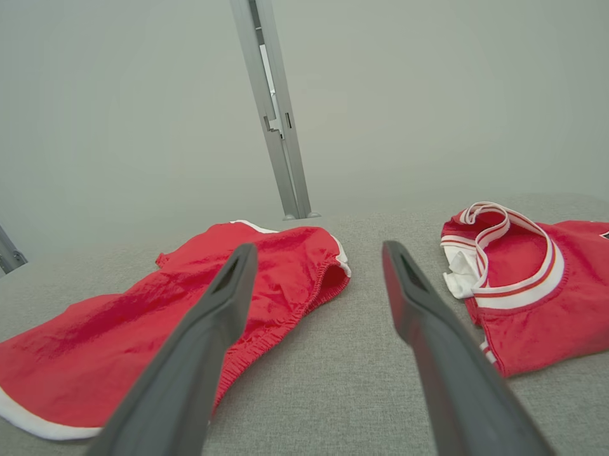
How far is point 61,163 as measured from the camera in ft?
2.890

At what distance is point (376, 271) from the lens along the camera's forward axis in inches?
14.08

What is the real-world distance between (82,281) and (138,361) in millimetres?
278

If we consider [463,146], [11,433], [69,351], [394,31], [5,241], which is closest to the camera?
[11,433]

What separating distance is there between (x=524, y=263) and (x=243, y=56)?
0.669 metres

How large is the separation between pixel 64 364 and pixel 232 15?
68.4cm

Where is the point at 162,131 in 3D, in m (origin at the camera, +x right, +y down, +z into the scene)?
(-0.361, -0.246, 0.797)

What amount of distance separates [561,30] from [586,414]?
72.1 cm

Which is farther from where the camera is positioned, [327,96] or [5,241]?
[5,241]

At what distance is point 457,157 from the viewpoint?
2.392ft

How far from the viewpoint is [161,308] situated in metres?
0.360

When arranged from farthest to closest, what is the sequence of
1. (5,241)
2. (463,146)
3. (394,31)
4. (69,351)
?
(5,241) → (463,146) → (394,31) → (69,351)

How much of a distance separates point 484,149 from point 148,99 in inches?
31.91

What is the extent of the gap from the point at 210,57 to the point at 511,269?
2.345 ft

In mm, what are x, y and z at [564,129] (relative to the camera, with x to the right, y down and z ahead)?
(576, -220, 669)

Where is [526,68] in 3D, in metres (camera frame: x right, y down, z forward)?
(0.458, -0.331, 0.625)

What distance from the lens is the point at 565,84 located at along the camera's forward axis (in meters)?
0.629

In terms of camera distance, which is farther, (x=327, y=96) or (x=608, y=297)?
(x=327, y=96)

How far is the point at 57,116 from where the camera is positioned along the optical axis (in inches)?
31.99

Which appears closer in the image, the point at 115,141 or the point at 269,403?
the point at 269,403

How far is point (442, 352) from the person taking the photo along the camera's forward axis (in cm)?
6.9

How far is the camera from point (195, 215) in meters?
0.908

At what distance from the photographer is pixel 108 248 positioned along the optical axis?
1.912 ft
